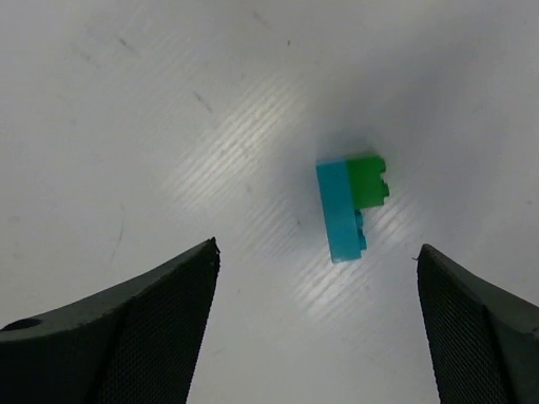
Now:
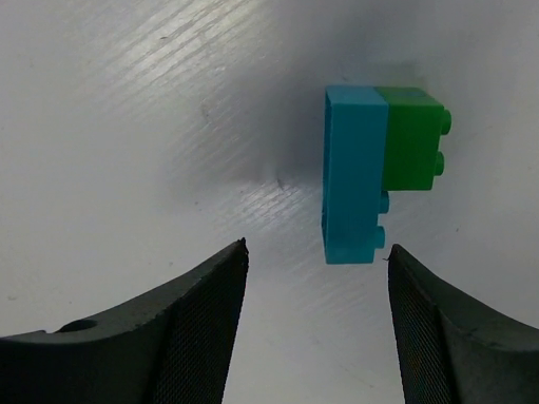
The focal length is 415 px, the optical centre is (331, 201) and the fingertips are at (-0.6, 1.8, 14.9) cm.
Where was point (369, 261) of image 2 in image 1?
[359, 257]
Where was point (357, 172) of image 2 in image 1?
[337, 202]
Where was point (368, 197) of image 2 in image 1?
[347, 216]
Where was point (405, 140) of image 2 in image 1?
[360, 179]
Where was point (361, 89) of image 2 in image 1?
[334, 157]
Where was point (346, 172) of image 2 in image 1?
[331, 203]
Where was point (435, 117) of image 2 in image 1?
[374, 163]
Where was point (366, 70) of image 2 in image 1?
[338, 146]
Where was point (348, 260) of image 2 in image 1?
[345, 258]
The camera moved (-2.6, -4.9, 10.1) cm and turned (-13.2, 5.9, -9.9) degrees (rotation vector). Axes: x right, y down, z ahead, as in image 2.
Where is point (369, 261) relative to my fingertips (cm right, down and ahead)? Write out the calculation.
Same point in image 1: (359, 257)
Lens distortion: small
Without the rotation = (359, 257) rotated by (13.2, -5.9, 9.9) degrees = (314, 162)
Disparity in y = 162 - 261 = -99 px
Pixels from centre = 162 - 201 = -39 px
Depth = (focal length × move down - pixels from centre × move ahead) / disparity = (415 × (-4.9) - (-39) × 10.1) / (-99) = (-2033.5 - (-393.9)) / (-99) = -1639.6 / (-99) = 16.6 cm
Right of the camera = (x - centre x) × depth / focal length = (369 - 331) × 16.6 / 415 = 1.5 cm
Down from the camera = (y - centre y) × depth / focal length = (261 - 201) × 16.6 / 415 = 2.4 cm
From the fingertips = (right, down, depth) - fingertips = (1.5, 2.4, 16.6) - (-0.6, 1.8, 14.9) = (2.1, 0.6, 1.7) cm
Between the fingers? maybe
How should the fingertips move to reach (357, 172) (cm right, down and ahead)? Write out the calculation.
Same point in image 1: (337, 202)
Lens distortion: small
Without the rotation = (337, 202) rotated by (13.2, -5.9, 9.9) degrees = (302, 102)
Disparity in y = 102 - 172 = -70 px
Pixels from centre = 102 - 201 = -99 px
Depth = (focal length × move down - pixels from centre × move ahead) / disparity = (415 × (-4.9) - (-99) × 10.1) / (-70) = (-2033.5 - (-999.9)) / (-70) = -1033.6 / (-70) = 14.8 cm
Right of the camera = (x - centre x) × depth / focal length = (357 - 331) × 14.8 / 415 = 0.9 cm
Down from the camera = (y - centre y) × depth / focal length = (172 - 201) × 14.8 / 415 = -1.0 cm
From the fingertips = (right, down, depth) - fingertips = (0.9, -1.0, 14.8) - (-0.6, 1.8, 14.9) = (1.5, -2.8, -0.1) cm
Between the fingers? no
